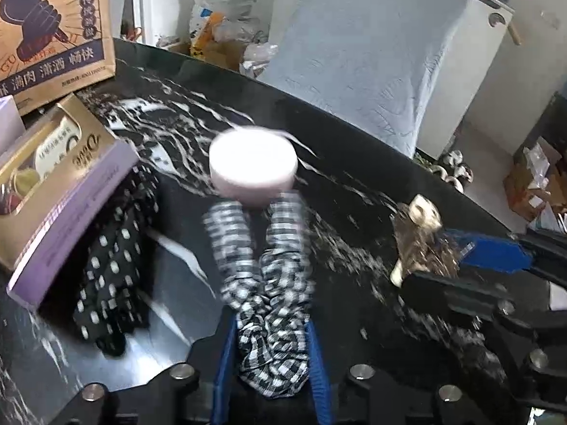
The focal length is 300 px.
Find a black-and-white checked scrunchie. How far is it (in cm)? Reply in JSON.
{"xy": [268, 294], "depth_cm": 11.3}
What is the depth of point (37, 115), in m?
0.209
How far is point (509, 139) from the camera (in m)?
1.699
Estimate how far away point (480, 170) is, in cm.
155.0
